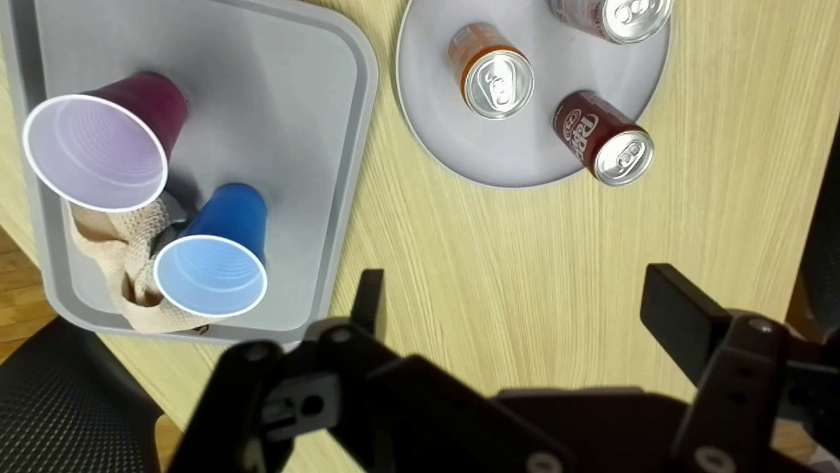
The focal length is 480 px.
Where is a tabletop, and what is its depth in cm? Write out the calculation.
Pixel: (472, 263)
Endpoints: (355, 199), (815, 199)
Size in pixels = 815 - 355 = 460 px
Real size ≈ 57.2 cm
Distance from the camera = focal length · real size / size in pixels = 480 · 57.2 / 460 = 59.7 cm
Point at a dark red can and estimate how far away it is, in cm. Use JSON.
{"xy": [600, 135], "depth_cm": 41.6}
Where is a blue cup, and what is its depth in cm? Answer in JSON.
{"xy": [216, 255], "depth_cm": 47.8}
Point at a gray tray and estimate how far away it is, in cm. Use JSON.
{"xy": [302, 118], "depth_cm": 46.9}
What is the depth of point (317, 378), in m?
0.104
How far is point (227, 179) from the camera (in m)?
0.496
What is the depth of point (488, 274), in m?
0.609
